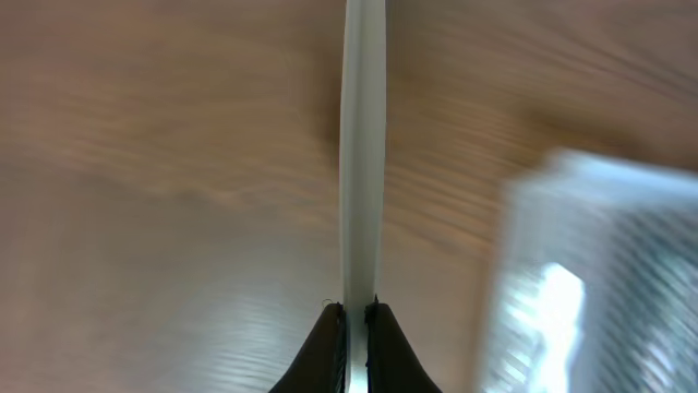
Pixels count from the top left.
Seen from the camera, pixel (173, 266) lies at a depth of 28.7 centimeters.
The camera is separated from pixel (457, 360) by 30.8 centimeters.
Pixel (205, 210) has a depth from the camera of 29.2 centimeters.
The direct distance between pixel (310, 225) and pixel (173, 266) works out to 11.5 centimeters.
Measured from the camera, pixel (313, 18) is 31.0 centimeters away.
